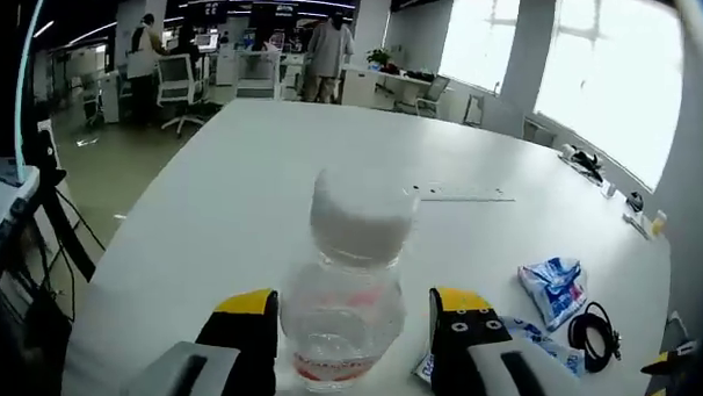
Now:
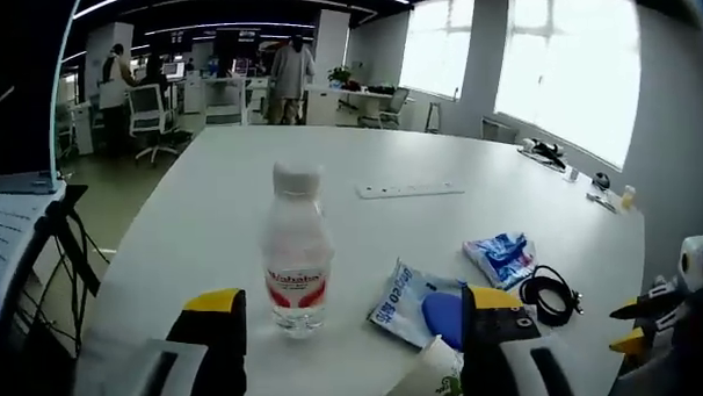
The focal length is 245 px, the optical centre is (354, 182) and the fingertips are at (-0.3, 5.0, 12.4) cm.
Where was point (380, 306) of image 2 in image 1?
[427, 357]
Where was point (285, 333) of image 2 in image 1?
[310, 387]
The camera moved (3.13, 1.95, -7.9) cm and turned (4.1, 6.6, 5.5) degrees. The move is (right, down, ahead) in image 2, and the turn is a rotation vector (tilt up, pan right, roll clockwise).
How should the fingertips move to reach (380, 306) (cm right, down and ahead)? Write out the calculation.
Same point in image 1: (427, 357)
Lens distortion: too large to triangulate
Depth ≈ 24.0 cm
Right of the camera ≈ 2.8 cm
Down from the camera ≈ 13.3 cm
From the fingertips = (right, down, depth) - fingertips = (2.8, 13.3, 24.0) - (-0.3, 5.0, 12.4) = (3.1, 8.3, 11.6) cm
Between the fingers? no
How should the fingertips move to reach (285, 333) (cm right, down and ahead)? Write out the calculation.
Same point in image 1: (310, 387)
Lens distortion: too large to triangulate
Depth ≈ 20.0 cm
Right of the camera ≈ -6.7 cm
Down from the camera ≈ 14.8 cm
From the fingertips = (right, down, depth) - fingertips = (-6.7, 14.8, 20.0) - (-0.3, 5.0, 12.4) = (-6.4, 9.8, 7.6) cm
Between the fingers? no
